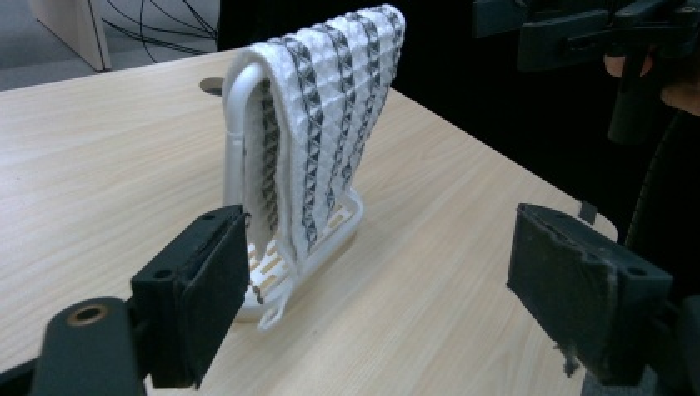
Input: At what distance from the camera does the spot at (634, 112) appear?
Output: It's about 251 mm away.
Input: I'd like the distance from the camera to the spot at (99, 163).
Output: I'd say 337 mm.
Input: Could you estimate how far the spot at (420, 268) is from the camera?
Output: Its depth is about 344 mm.
